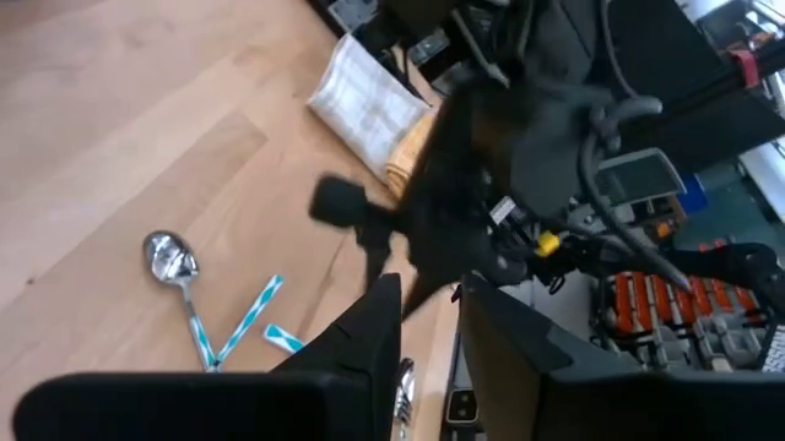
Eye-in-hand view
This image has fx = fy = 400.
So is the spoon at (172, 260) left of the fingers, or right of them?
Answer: left
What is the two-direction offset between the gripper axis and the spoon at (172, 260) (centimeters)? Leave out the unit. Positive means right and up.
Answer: (-19.5, -8.3)
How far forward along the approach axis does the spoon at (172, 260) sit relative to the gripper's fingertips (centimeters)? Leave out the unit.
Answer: 19.8
